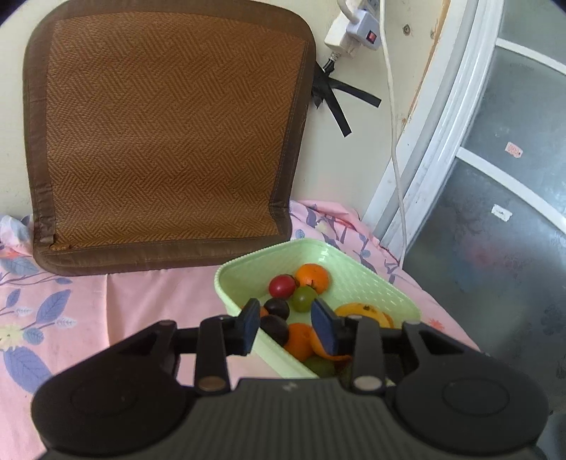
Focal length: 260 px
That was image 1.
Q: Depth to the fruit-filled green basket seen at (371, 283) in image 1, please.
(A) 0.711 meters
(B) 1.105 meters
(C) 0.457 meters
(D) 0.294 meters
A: (D) 0.294 meters
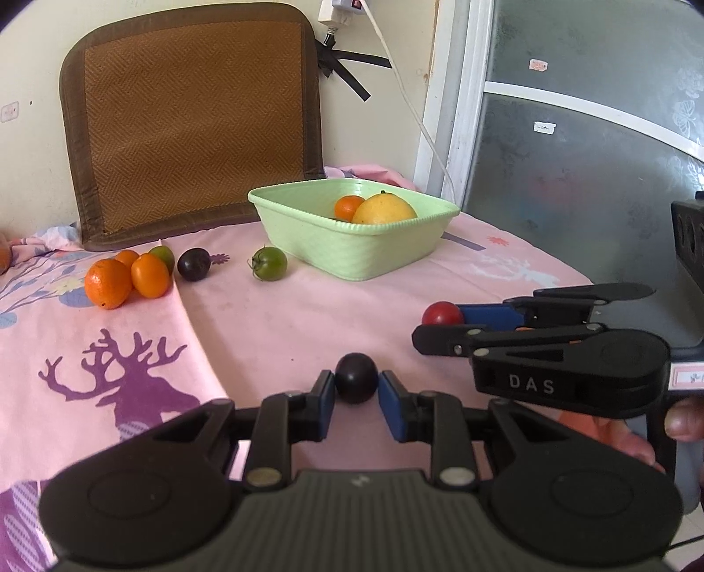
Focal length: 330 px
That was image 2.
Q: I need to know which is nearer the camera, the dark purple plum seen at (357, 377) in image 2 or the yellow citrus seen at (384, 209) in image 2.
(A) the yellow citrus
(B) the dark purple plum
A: (B) the dark purple plum
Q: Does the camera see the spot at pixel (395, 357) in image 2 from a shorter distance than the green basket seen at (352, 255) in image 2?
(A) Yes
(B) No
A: (A) Yes
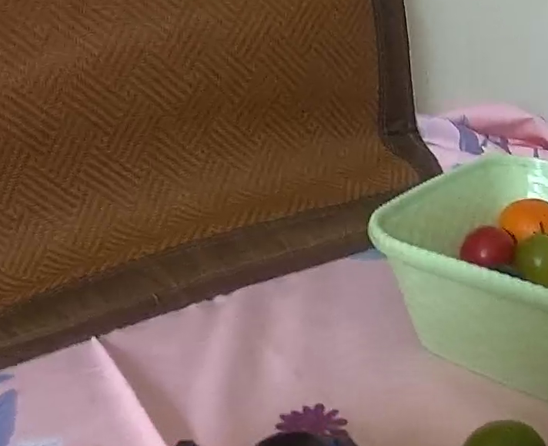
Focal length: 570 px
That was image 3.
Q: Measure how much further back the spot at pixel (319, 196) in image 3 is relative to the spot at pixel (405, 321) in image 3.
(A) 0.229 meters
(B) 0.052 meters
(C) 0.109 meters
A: (C) 0.109 meters
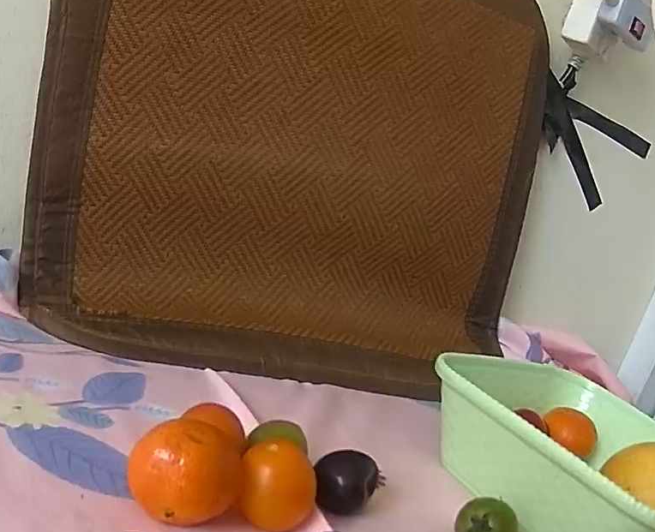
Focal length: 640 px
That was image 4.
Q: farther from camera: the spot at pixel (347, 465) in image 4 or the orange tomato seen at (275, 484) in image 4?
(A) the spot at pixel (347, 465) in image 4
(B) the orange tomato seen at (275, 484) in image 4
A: (A) the spot at pixel (347, 465) in image 4
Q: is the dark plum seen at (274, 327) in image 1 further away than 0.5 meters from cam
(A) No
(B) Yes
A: (A) No
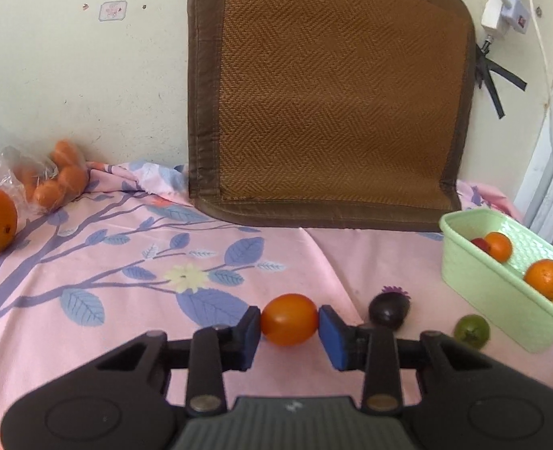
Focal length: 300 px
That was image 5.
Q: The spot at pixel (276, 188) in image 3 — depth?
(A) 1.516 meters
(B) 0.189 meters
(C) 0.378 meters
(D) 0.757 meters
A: (C) 0.378 meters
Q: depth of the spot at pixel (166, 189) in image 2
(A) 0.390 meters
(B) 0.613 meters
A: (A) 0.390 meters
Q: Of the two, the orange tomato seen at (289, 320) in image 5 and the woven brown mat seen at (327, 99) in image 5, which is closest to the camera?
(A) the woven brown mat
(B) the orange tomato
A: (B) the orange tomato
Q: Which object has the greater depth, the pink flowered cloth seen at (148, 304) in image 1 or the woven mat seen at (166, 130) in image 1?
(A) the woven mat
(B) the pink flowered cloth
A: (A) the woven mat
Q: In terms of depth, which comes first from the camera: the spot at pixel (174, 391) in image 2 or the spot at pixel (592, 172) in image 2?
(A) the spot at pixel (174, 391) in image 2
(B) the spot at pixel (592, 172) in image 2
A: (A) the spot at pixel (174, 391) in image 2
